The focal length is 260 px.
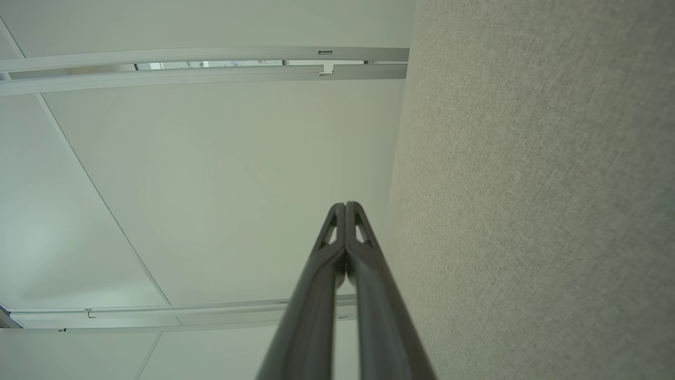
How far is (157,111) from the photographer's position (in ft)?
2.412

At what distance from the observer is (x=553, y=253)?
0.485 ft

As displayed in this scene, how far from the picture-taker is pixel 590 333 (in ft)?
0.427

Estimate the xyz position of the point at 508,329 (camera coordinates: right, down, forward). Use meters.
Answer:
(0.128, 0.105, 0.189)

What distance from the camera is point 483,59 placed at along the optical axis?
0.196m

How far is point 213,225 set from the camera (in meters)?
0.977

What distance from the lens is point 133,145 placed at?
2.598ft

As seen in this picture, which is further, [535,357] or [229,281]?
[229,281]

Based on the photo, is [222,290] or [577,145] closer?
[577,145]

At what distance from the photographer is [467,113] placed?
220 mm

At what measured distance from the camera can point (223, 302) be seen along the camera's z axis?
1.228m

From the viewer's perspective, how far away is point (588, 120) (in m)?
0.123

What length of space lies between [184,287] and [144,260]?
0.209 meters

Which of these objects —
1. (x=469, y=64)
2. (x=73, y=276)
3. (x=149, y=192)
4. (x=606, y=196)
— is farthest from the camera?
(x=73, y=276)

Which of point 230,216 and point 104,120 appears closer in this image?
point 104,120

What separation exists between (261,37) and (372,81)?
1.001 feet

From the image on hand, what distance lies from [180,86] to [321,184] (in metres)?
0.498

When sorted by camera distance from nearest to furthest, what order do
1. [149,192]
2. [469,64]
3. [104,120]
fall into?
[469,64], [104,120], [149,192]

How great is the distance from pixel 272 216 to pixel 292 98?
0.437 m

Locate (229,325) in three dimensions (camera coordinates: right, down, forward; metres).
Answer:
(-0.532, 0.692, 1.291)

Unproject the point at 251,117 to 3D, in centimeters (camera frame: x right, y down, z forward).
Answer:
(-24.5, -20.5, 75.3)

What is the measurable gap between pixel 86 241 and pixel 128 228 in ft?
0.697

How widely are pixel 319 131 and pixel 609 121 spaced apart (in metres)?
0.705
